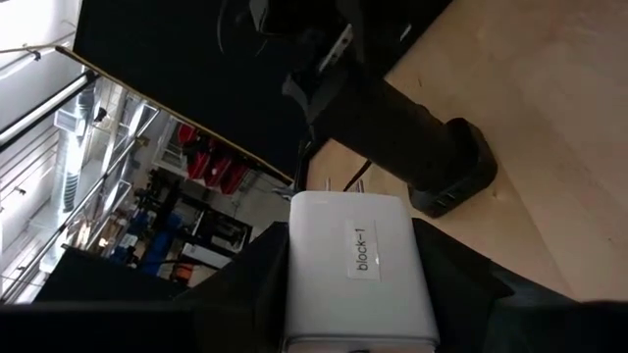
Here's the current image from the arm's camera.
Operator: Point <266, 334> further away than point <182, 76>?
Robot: no
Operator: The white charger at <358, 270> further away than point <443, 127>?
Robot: no
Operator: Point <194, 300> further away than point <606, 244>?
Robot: no
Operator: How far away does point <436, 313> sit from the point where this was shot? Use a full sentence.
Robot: Measured from the camera, point <436, 313> is 80 mm away.
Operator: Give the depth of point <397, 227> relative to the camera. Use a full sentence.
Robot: The depth of point <397, 227> is 91 mm.
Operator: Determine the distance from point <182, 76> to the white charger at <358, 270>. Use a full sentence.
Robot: Measured in 3D, the distance from point <182, 76> to the white charger at <358, 270> is 1382 mm.
